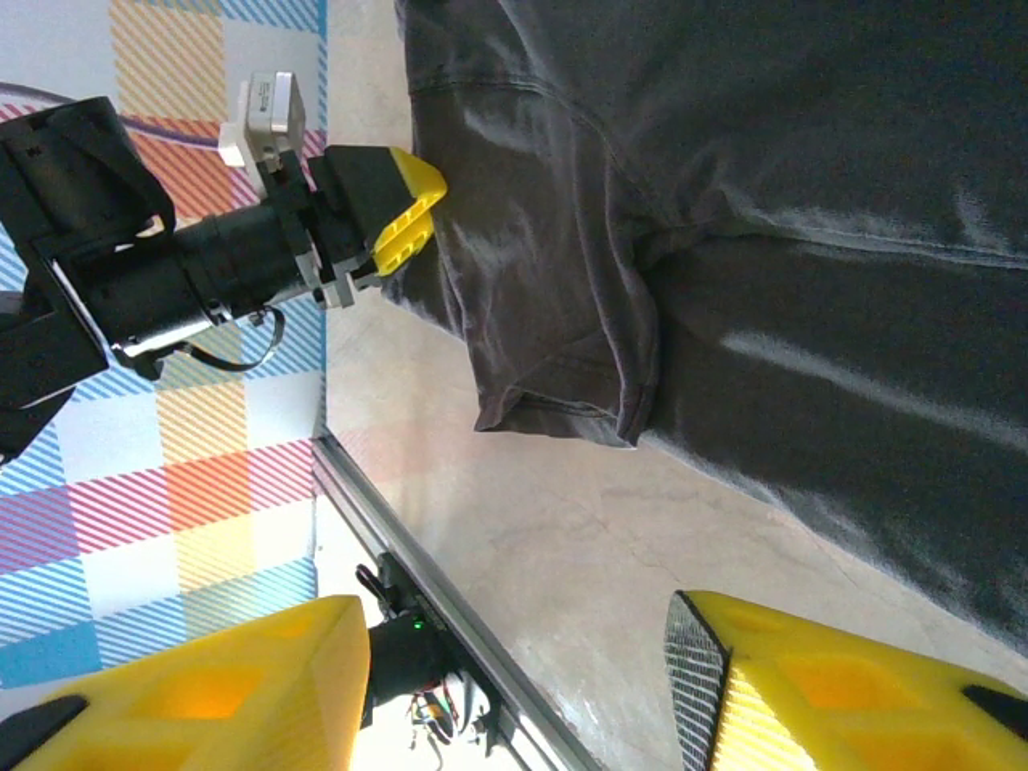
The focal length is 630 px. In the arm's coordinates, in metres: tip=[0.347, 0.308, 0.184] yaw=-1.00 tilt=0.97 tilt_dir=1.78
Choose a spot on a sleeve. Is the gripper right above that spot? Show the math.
Sleeve: pixel (561, 370)
Going straight down, the gripper lands at: (958, 449)
Gap right in the image ≈ -0.169 m
Gap up in the image ≈ 0.007 m
Image right, in the arm's axes = (cos(yaw), sin(yaw)) = (cos(-1.00), sin(-1.00)) = (0.540, -0.841)
Image up, in the arm's axes = (-sin(yaw), cos(yaw)) = (0.841, 0.540)
Move = gap right × image right + gap up × image up = -0.169 × (0.540, -0.841) + 0.007 × (0.841, 0.540) = (-0.085, 0.146) m
Goal = tip + move = (0.347, 0.308) + (-0.085, 0.146) = (0.262, 0.454) m
Length of the move = √((-0.085)² + 0.146²) = 0.169 m
Lined up (within 0.02 m)? 0.169 ≥ 0.02, so no
